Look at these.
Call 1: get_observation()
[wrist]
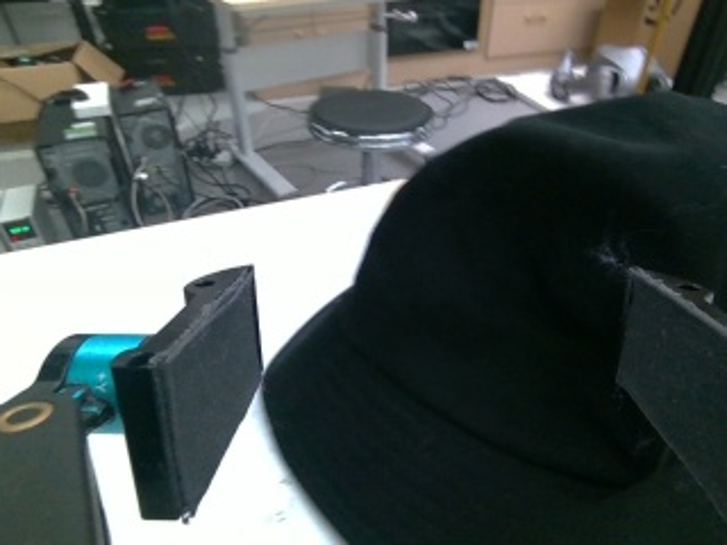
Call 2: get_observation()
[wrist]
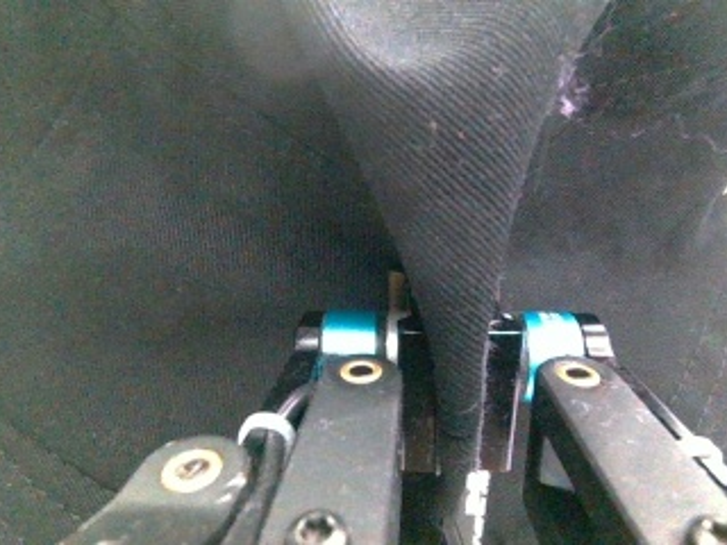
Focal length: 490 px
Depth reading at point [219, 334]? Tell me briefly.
Somewhere near 5.2in.

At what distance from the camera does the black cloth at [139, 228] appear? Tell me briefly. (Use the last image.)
About 5.1in from the camera.

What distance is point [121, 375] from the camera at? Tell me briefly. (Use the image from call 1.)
Estimated at 2.6in.

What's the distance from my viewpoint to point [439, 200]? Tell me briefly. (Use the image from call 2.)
Looks like 3.0in.

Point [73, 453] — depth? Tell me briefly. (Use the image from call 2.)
That's 5.2in.

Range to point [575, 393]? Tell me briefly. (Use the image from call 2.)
Its depth is about 2.7in.

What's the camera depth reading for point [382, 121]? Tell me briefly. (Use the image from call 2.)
Its depth is about 2.9in.

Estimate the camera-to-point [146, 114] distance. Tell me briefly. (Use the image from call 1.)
The camera is 59.2in from point [146, 114].

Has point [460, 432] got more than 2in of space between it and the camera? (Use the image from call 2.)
Yes.

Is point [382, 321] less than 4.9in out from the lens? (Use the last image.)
Yes.

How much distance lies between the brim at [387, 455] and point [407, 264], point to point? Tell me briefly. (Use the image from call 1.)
Straight line: 3.2in.

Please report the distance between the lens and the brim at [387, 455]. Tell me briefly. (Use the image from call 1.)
It's 8.3in away.

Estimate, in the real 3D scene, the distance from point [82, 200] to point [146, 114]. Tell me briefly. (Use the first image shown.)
Looks like 12.9in.

